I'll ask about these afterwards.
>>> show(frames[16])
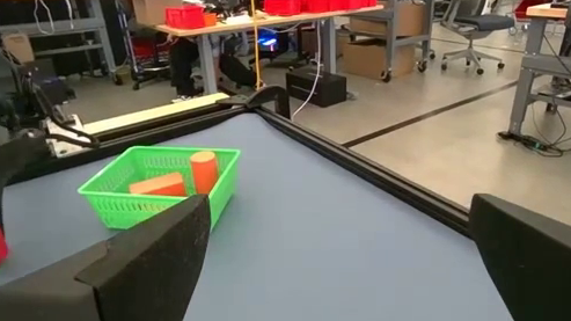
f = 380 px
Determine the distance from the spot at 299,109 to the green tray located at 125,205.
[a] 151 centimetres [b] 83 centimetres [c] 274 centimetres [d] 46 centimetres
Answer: [c]
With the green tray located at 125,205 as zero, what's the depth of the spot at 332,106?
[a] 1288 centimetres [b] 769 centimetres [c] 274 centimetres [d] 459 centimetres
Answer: [c]
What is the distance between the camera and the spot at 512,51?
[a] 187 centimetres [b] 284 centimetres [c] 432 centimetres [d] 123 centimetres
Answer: [c]
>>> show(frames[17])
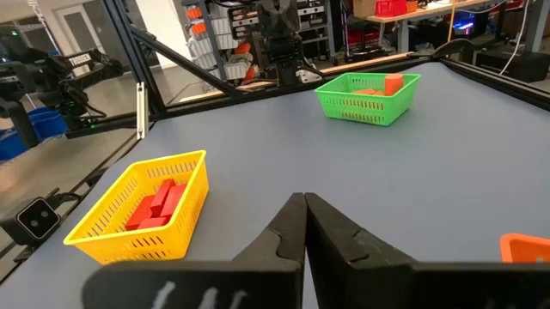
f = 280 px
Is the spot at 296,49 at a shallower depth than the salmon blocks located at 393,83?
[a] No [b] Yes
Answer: [a]
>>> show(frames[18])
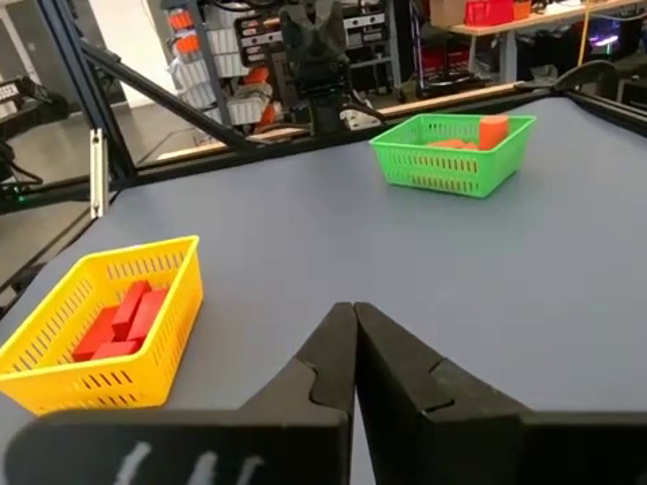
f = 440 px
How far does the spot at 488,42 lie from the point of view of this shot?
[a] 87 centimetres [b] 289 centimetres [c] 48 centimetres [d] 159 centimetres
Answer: [b]
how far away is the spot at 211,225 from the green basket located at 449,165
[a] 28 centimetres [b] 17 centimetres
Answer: [a]
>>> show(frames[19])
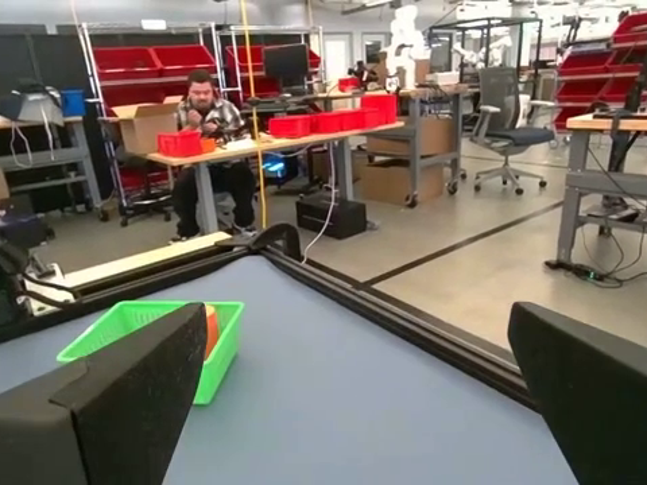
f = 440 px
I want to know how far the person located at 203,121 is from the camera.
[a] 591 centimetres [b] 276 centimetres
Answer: [b]
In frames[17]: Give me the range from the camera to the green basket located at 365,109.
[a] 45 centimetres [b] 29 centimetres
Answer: [a]
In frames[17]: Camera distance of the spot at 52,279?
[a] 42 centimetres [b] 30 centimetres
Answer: [b]
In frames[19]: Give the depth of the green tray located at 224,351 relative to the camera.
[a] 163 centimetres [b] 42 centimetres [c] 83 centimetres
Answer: [b]
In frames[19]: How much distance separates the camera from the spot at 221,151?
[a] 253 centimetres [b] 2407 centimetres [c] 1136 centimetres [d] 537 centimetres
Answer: [a]
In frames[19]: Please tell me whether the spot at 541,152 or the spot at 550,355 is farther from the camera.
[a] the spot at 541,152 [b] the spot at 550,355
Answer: [a]
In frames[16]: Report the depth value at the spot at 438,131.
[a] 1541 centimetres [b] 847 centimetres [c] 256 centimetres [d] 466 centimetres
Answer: [c]
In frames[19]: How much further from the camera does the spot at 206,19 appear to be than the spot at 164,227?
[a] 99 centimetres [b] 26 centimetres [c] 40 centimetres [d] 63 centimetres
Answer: [d]
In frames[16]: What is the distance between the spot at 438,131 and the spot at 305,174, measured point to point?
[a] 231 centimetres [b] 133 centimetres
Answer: [a]
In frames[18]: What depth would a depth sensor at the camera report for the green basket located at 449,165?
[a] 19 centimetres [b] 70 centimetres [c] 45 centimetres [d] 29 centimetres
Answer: [c]
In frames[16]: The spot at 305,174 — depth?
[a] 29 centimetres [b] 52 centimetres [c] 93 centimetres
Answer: [b]
